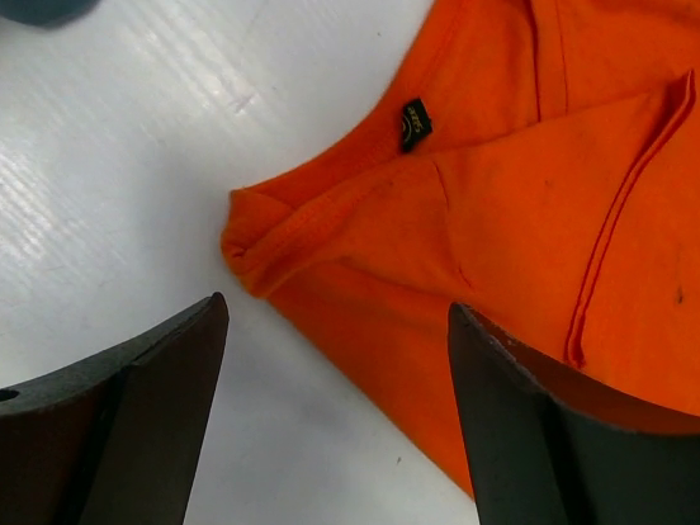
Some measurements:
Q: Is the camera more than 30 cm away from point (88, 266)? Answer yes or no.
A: no
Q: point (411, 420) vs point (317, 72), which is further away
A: point (411, 420)
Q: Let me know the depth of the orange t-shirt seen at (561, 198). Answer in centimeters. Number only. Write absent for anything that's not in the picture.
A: 24.2
